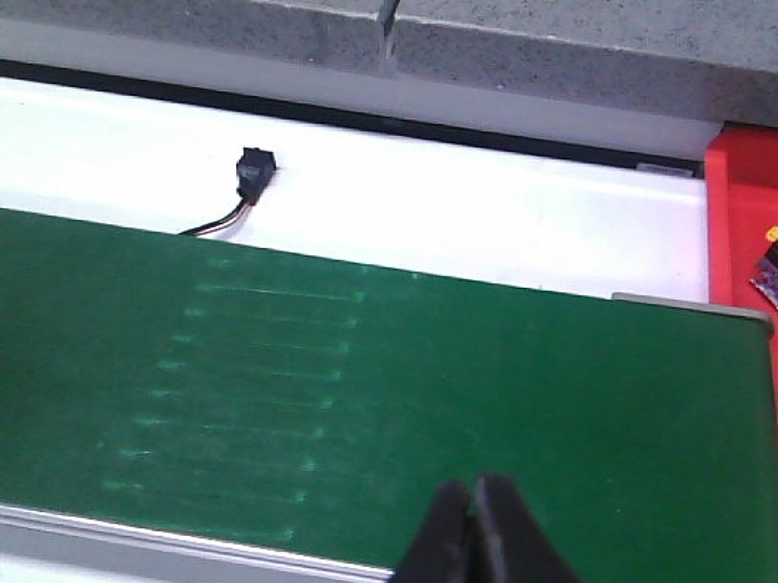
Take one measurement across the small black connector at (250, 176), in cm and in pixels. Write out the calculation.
Actual size ≈ 3.6 cm
Edges: (242, 197), (263, 150)
Size in pixels = √((263 - 242)² + (197 - 150)²) = 51 px
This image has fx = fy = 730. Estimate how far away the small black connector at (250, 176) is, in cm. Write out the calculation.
Depth = focal length · actual size / size in pixels = 730 · 3.6 / 51 = 51.5 cm
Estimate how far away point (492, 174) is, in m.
0.506
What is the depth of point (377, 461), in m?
0.304
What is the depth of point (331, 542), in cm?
28.4
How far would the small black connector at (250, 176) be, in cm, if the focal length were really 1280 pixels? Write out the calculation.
Depth = focal length · actual size / size in pixels = 1280 · 3.6 / 51 = 90.4 cm
